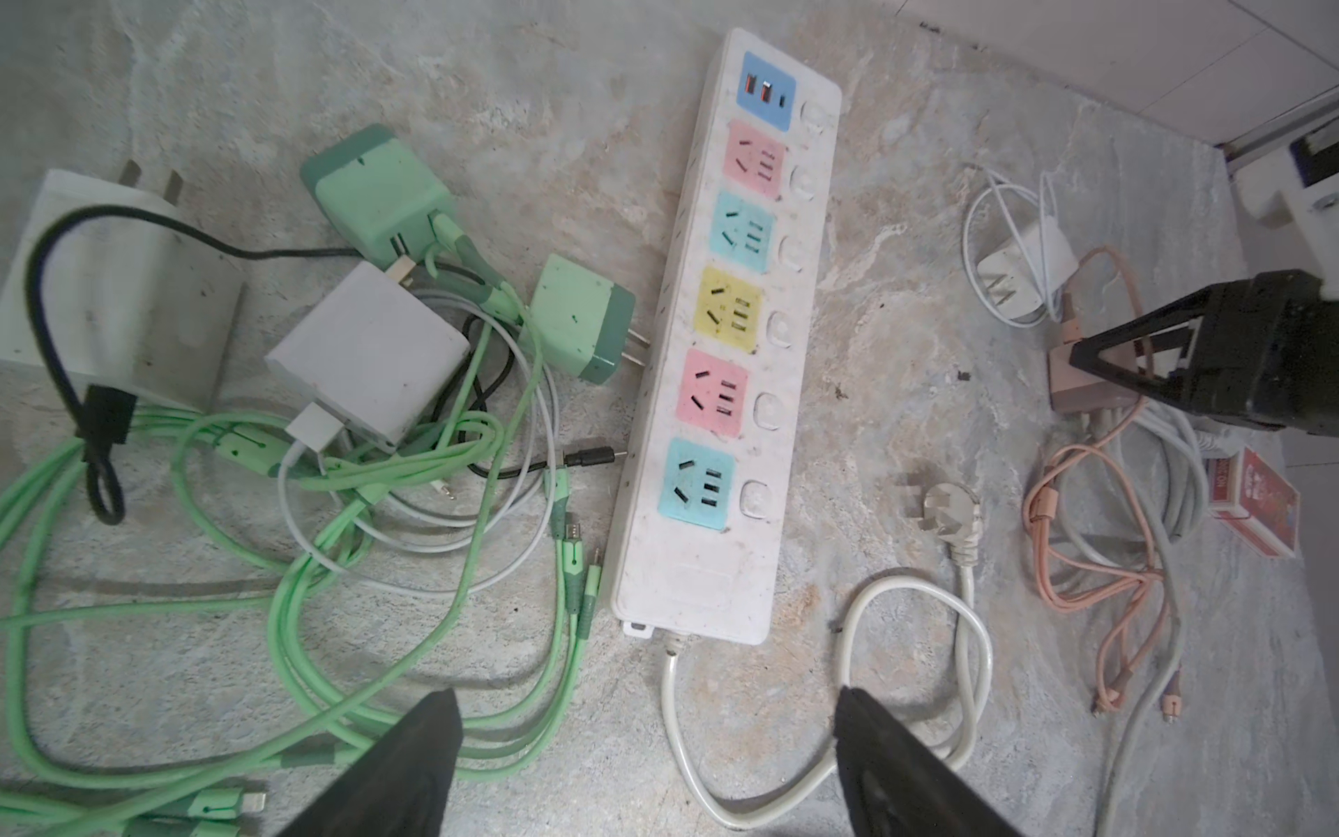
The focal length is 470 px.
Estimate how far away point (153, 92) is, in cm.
19.6
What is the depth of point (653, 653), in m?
0.23
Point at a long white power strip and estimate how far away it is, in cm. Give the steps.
Position in the image: (723, 340)
Endpoints: (682, 632), (763, 42)
Apparent size = √((763 - 682)² + (632 - 42)²) = 596 px
True size ≈ 29.9 cm
Depth = focal length · true size / apparent size = 470 · 29.9 / 596 = 23.6 cm
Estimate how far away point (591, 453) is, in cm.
22.4
